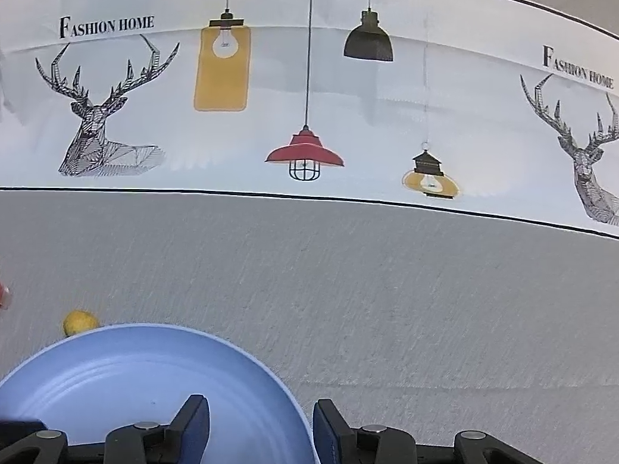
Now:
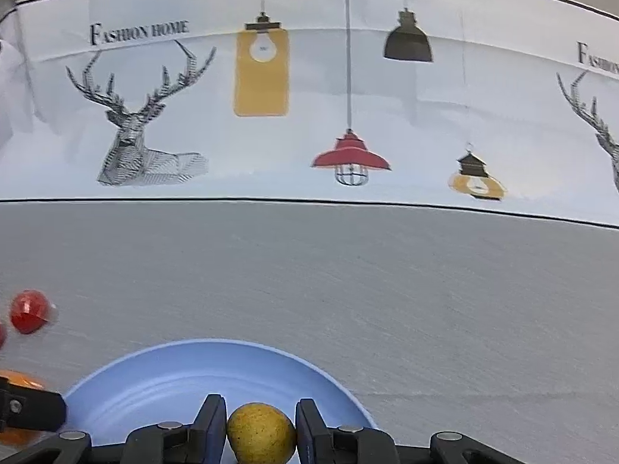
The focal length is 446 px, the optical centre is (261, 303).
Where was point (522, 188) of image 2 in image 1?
[477, 187]
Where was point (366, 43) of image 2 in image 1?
[328, 41]
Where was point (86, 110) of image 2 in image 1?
[51, 102]
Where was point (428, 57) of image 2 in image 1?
[388, 56]
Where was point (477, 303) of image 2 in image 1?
[419, 298]
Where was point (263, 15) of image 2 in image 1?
[227, 12]
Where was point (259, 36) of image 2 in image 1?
[222, 33]
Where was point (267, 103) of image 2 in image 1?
[226, 98]
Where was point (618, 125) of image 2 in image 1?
[581, 129]
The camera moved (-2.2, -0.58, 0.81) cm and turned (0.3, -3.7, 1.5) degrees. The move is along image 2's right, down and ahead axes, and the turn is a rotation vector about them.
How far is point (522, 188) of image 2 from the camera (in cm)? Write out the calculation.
Same point in image 1: (477, 187)
Lens distortion: too large to triangulate
Depth by eye ≈ 41.0 cm
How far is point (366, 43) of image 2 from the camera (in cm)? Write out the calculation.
Same point in image 1: (328, 41)
Lens distortion: too large to triangulate
Depth by eye ≈ 42.7 cm
